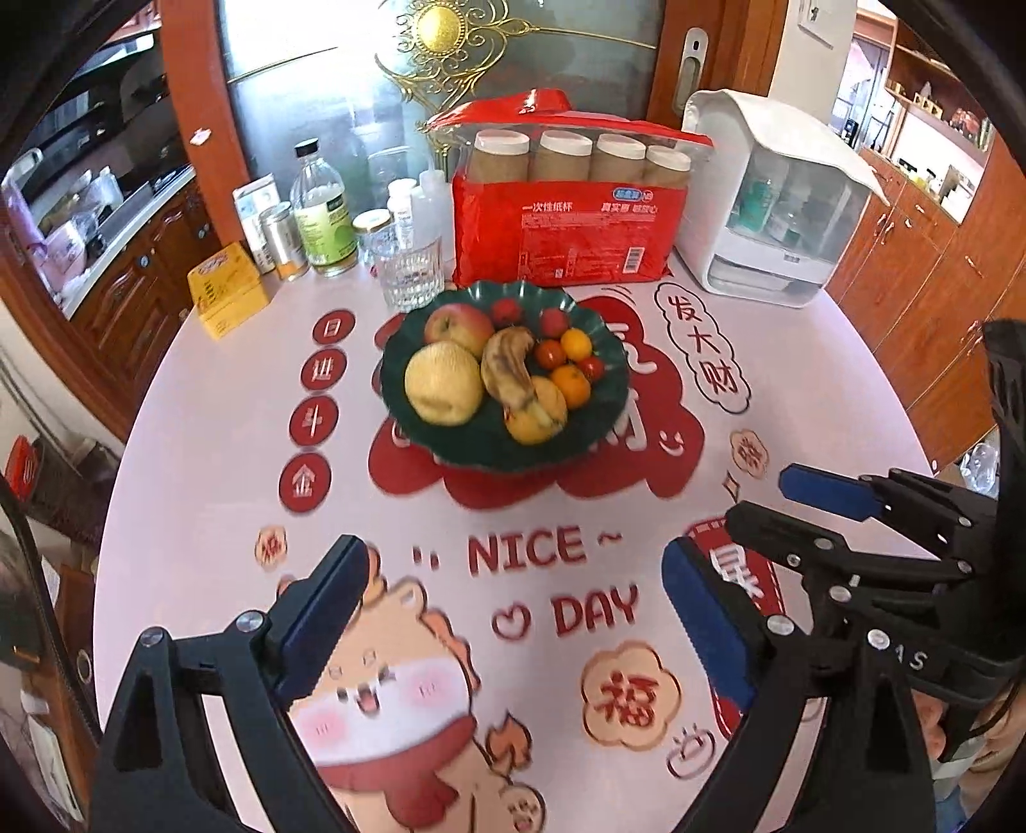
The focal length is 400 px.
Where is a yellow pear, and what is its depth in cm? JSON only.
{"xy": [443, 383], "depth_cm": 29.7}
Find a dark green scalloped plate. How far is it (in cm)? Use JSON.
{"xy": [482, 443], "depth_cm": 33.5}
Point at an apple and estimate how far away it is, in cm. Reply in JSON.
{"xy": [465, 325], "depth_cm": 34.1}
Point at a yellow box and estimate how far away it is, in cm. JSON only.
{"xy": [226, 288], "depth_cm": 40.4}
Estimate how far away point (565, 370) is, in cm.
34.8
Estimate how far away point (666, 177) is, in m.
0.351
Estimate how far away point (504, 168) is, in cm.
31.6
